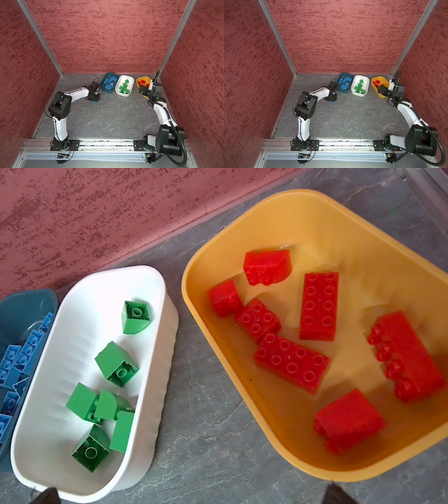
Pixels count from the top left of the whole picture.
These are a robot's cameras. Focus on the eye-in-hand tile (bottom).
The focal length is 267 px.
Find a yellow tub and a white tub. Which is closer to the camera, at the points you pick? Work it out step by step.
Yellow tub: pixel (428, 286), depth: about 20.0 cm
White tub: pixel (42, 442), depth: about 32.1 cm
Comparison: 20.0 < 32.1
Closer: yellow tub
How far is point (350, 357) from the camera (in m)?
0.249
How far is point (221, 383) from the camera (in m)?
0.297
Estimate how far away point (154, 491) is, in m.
0.281
